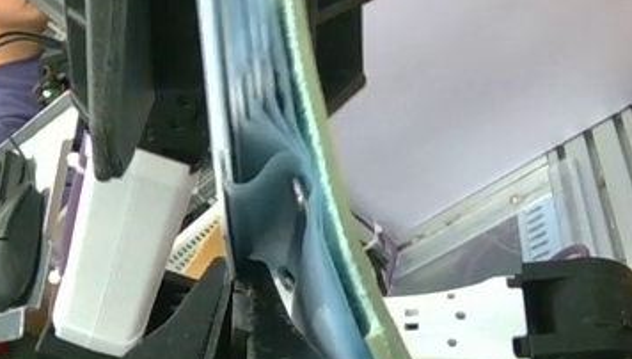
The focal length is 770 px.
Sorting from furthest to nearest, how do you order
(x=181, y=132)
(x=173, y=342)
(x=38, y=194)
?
1. (x=38, y=194)
2. (x=181, y=132)
3. (x=173, y=342)

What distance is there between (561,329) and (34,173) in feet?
1.406

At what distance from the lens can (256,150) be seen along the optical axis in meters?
0.126

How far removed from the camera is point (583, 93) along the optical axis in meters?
0.709

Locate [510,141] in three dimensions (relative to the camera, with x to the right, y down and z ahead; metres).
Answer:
(0.188, -0.037, 0.757)

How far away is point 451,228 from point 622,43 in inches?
9.67

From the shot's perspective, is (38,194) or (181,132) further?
(38,194)

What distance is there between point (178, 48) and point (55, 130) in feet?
1.473

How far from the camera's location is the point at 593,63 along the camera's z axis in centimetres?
68.7

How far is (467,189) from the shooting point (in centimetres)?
80.3

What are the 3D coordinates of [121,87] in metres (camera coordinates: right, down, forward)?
(-0.039, -0.018, 0.152)

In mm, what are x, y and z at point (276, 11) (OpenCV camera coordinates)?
(-6, -25, 114)

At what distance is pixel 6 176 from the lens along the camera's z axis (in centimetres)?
63.1

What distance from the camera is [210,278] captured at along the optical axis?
0.131 meters

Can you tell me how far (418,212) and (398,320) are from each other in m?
0.382

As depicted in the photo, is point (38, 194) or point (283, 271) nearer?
point (283, 271)

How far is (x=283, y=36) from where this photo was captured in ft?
0.373

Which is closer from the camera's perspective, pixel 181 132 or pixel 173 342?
pixel 173 342

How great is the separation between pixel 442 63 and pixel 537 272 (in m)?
0.294

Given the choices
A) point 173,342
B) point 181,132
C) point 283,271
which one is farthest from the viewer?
point 181,132

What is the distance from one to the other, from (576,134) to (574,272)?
0.320m

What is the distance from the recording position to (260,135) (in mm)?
125

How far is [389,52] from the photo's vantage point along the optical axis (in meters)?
0.704
